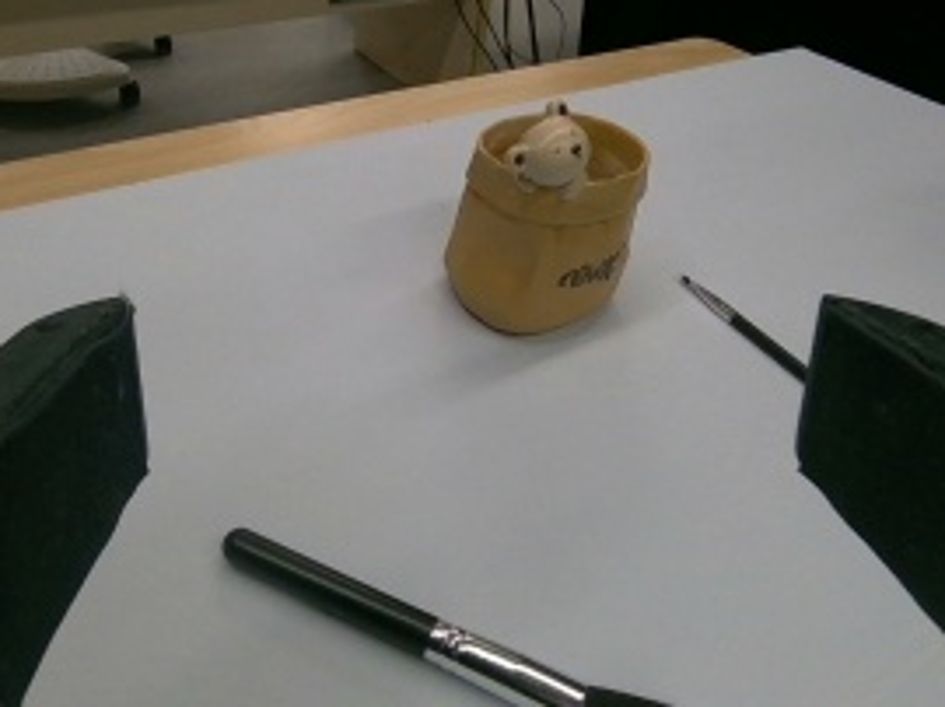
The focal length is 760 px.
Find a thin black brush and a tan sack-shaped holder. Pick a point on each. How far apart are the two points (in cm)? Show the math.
Thin black brush: at (743, 330), depth ≈ 35.6 cm
Tan sack-shaped holder: at (547, 232), depth ≈ 31.3 cm
Gap in the image plane ≈ 11.0 cm
Depth gap = 35.6 − 31.3 = 4.3 cm
Total distance = √(gap in the image plane² + depth gap²) = √(11.0² + 4.3²) = 11.8 cm
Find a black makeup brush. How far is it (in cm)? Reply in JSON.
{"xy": [421, 624], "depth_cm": 22.5}
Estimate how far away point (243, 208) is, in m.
0.422
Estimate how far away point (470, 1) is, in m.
1.735
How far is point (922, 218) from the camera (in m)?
0.449
